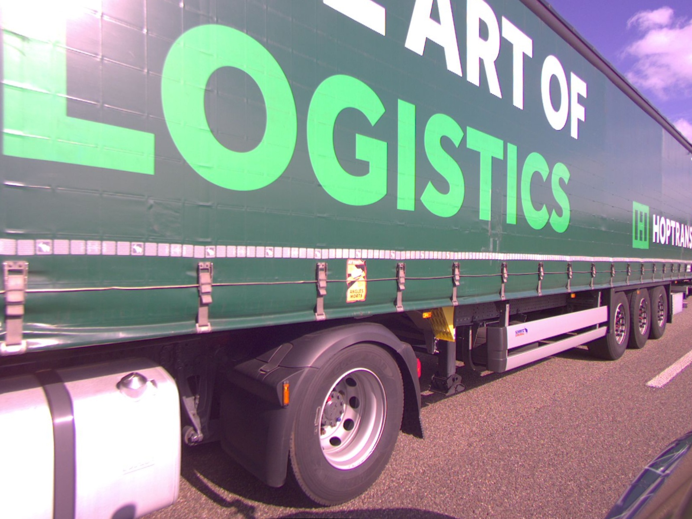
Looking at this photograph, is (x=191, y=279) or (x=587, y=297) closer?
(x=191, y=279)

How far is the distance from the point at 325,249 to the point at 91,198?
1207 mm

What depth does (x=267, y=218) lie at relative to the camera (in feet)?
7.04

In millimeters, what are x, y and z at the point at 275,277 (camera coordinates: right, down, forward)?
(-362, 84, 2151)

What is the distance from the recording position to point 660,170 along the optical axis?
25.9 feet

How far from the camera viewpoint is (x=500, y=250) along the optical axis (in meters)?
3.83

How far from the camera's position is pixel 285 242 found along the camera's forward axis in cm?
211

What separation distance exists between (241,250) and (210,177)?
372 mm

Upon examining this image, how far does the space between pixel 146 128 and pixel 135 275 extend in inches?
22.9

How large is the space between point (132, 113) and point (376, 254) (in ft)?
5.07

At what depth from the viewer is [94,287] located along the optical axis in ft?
5.12

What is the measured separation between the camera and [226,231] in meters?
1.98

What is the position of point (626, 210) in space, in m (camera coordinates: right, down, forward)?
(3.98, -0.68, 6.46)

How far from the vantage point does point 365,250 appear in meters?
2.64

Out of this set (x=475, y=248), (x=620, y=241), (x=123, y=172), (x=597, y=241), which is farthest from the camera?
(x=620, y=241)

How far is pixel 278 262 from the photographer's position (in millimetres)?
2211

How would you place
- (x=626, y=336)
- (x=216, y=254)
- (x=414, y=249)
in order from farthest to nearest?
(x=626, y=336)
(x=414, y=249)
(x=216, y=254)

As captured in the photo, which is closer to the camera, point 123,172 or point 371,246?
point 123,172

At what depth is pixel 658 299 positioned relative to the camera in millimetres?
8231

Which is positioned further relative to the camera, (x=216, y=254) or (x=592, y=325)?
(x=592, y=325)

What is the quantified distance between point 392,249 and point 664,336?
831 centimetres

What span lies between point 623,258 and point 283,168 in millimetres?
5872

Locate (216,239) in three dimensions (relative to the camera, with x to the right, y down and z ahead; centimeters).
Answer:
(-58, -9, 186)
